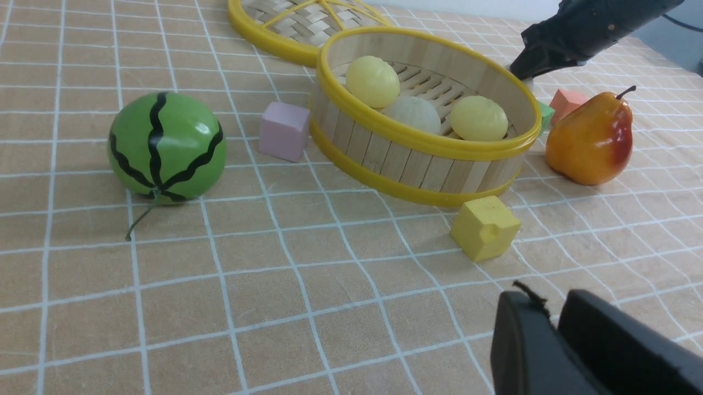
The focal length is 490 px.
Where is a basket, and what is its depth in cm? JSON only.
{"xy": [438, 170], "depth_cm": 40.9}
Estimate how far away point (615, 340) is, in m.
0.094
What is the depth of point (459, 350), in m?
0.325
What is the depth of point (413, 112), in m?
0.423
